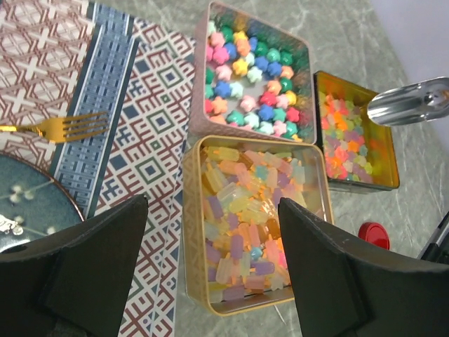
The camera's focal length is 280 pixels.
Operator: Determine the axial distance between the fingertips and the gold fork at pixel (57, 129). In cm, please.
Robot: The gold fork at pixel (57, 129) is 12 cm ahead.
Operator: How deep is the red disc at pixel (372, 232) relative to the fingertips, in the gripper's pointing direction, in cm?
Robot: The red disc at pixel (372, 232) is 13 cm ahead.
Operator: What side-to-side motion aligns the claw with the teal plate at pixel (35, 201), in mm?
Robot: It's 162 mm to the left.
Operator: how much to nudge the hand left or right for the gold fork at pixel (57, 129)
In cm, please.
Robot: For the gold fork at pixel (57, 129): 16 cm to the left.
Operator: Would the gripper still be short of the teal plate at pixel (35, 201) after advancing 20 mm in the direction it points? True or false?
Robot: true
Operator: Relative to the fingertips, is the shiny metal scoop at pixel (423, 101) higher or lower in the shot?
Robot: In the shot, the shiny metal scoop at pixel (423, 101) appears higher than the fingertips.
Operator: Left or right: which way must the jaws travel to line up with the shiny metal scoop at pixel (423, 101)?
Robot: The answer is right.
